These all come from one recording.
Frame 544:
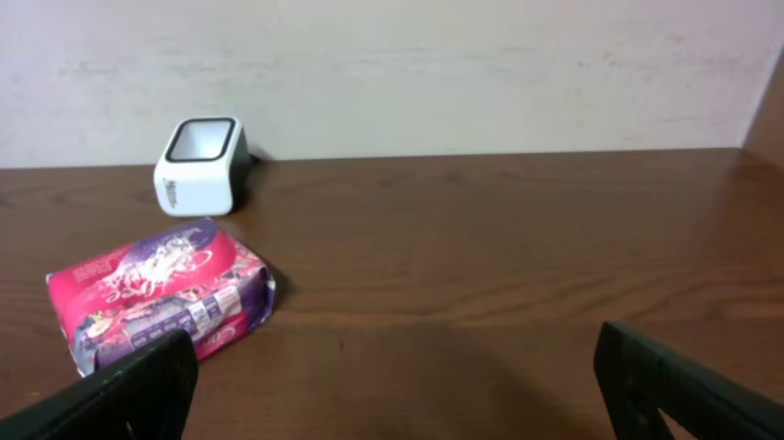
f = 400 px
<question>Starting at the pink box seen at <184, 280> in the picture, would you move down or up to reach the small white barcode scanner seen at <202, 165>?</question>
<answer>Up.</answer>
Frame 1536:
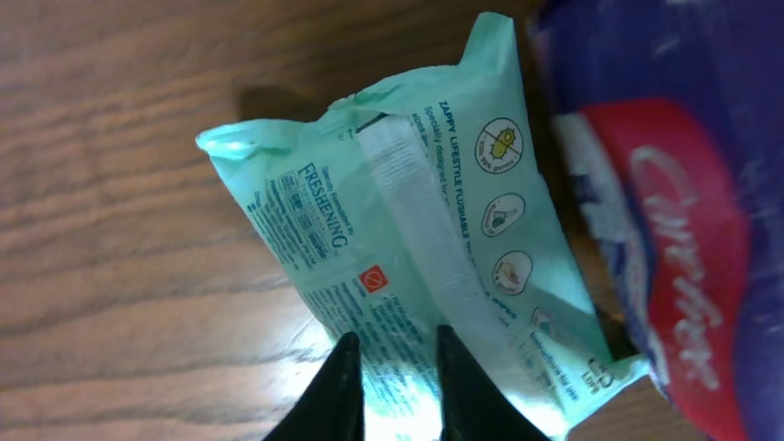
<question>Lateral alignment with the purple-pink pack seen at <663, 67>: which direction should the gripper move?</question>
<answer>Right.</answer>
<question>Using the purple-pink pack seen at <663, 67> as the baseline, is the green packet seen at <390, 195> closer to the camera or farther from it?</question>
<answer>Farther.</answer>
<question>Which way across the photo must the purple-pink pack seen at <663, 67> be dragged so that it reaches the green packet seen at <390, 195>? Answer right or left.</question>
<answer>Left.</answer>
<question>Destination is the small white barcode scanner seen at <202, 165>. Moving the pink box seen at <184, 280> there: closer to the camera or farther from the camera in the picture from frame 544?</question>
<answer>Farther.</answer>
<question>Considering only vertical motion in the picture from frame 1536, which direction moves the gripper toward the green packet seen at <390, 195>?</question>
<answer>Up.</answer>
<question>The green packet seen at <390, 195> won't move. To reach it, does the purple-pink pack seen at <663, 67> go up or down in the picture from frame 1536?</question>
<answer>Down.</answer>
